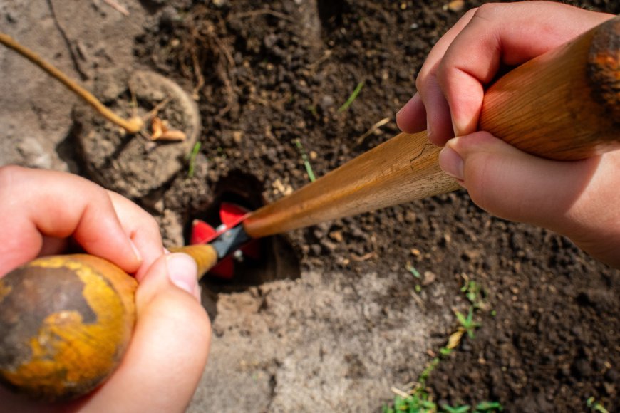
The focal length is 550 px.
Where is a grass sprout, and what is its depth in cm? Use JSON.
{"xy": [305, 159], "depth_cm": 52.4}
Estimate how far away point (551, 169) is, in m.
0.238
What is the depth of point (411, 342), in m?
0.498
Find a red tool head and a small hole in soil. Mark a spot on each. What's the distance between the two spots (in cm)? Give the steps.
Red tool head: at (212, 233), depth ≈ 55.0 cm
Small hole in soil: at (265, 248), depth ≈ 58.8 cm
Gap in the image plane ≈ 5.3 cm
Depth gap = 58.8 - 55.0 = 3.8 cm
Straight-line distance = √(gap in the image plane² + depth gap²) = √(5.3² + 3.8²) = 6.5 cm
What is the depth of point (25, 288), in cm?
24.2
